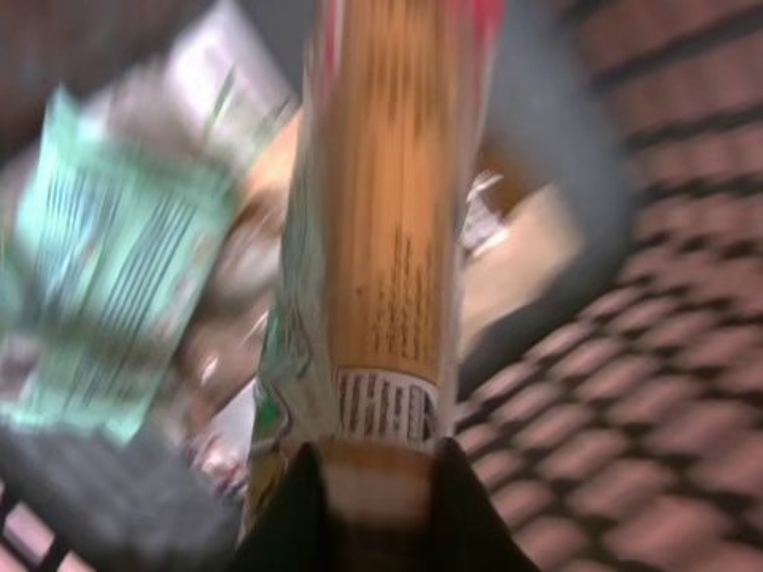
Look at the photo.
what is distance of the green packet at (x=58, y=363) to the camera 0.219 meters
